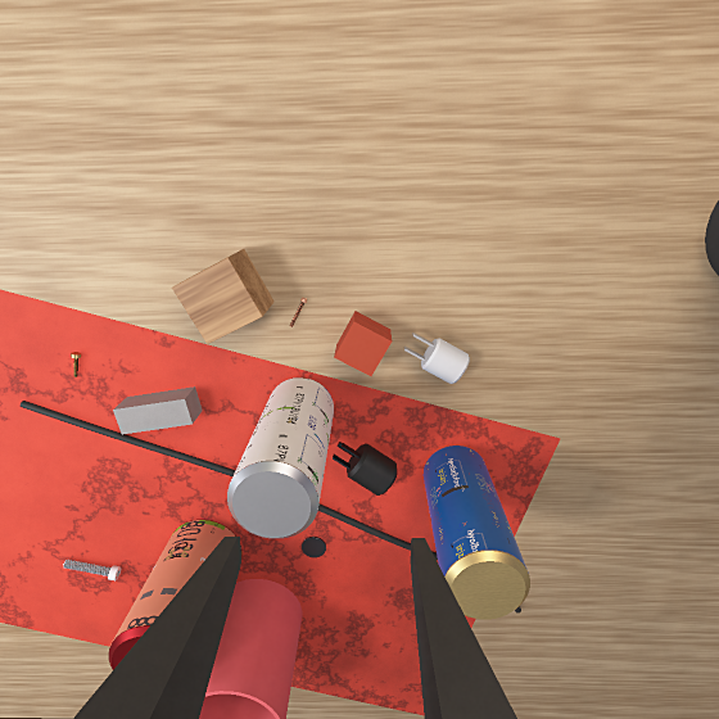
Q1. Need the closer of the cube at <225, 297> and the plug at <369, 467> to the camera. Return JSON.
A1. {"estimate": "cube"}

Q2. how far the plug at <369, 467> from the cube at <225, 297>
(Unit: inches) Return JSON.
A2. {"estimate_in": 6.7}

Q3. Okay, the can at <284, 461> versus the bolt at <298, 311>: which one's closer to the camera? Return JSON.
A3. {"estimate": "can"}

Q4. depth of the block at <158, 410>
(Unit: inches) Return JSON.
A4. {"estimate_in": 15.4}

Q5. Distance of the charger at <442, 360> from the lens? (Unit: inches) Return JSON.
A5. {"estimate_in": 14.7}

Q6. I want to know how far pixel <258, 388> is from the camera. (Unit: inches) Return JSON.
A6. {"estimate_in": 16.1}

